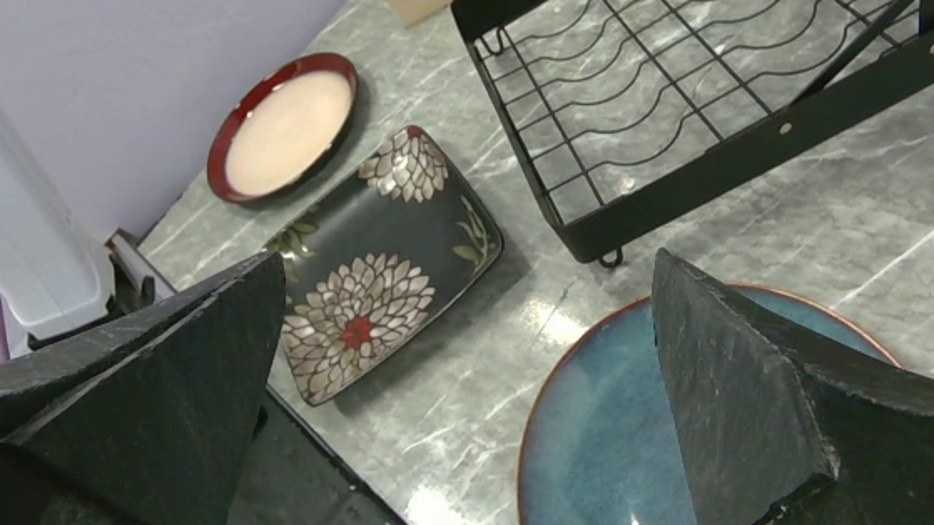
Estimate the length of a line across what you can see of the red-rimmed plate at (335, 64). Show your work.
Physical size ≈ 19.8 cm
Edges: (219, 195), (350, 64)
Size in pixels = √((350 − 219)² + (195 − 64)²) = 185 px
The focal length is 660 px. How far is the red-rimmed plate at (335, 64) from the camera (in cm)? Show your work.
Depth = focal length × physical size ÷ size in pixels = 660 × 19.8 ÷ 185 = 70.6 cm
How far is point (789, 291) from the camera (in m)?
0.392
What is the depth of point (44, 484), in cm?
7.1
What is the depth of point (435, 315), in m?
0.476
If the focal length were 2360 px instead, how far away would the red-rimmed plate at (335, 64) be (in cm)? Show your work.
Depth = focal length × physical size ÷ size in pixels = 2360 × 19.8 ÷ 185 = 252.6 cm
